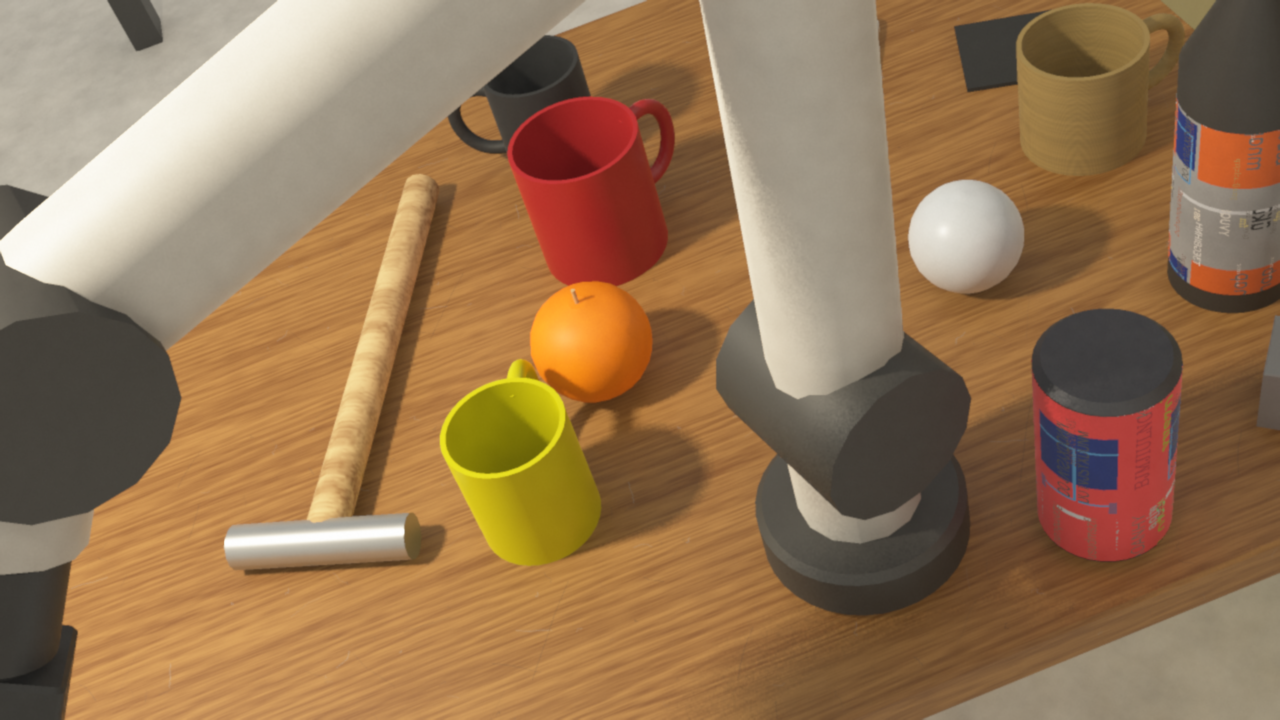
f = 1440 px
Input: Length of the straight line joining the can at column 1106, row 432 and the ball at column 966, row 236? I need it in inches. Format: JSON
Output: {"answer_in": 8.0}
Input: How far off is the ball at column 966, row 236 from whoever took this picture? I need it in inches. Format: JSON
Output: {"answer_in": 32.4}
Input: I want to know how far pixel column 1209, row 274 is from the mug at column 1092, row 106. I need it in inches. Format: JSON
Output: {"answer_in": 5.4}
